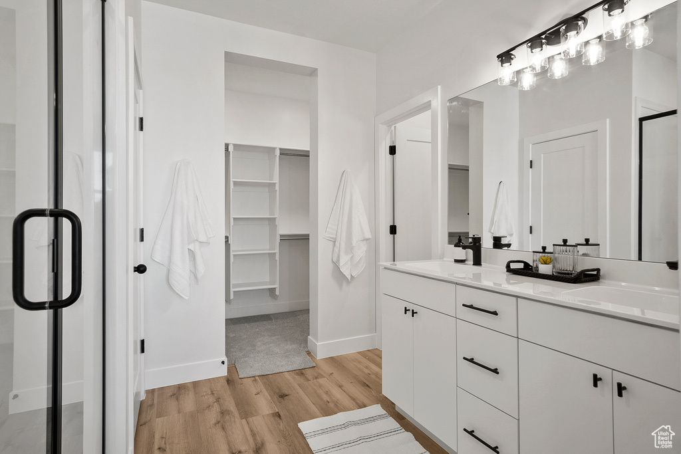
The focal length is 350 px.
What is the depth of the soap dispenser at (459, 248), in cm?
229.9
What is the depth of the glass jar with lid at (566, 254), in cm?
160.3
